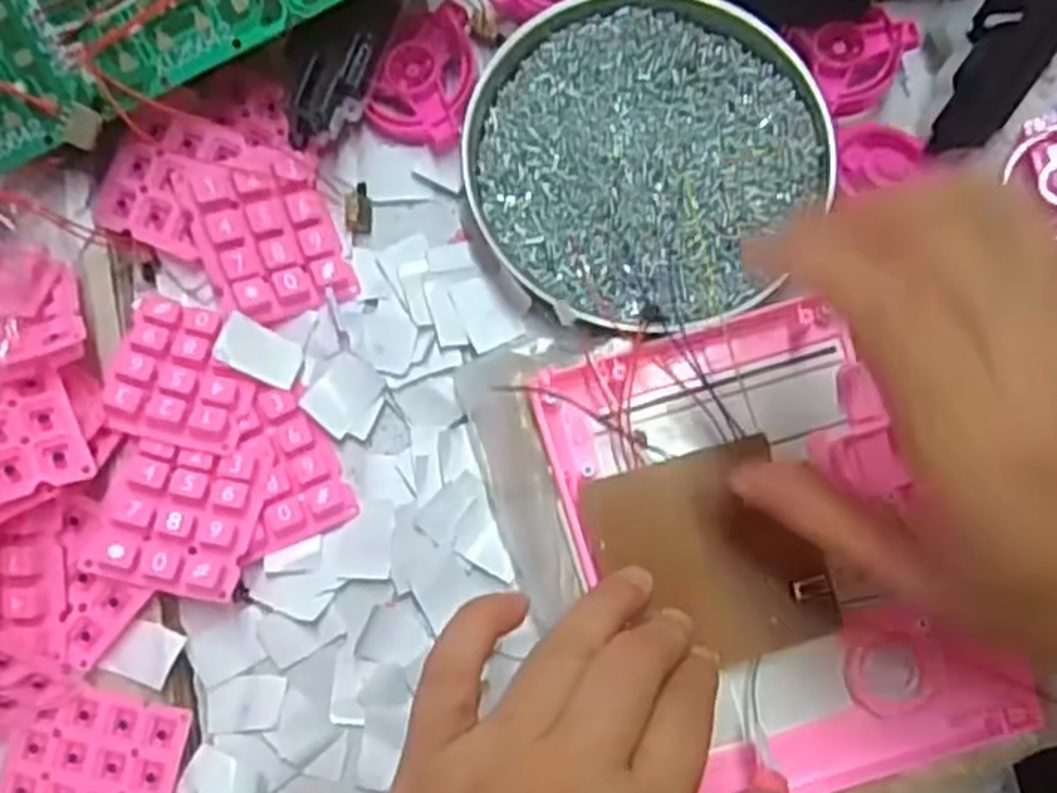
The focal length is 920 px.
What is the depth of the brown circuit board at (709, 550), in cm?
31.3
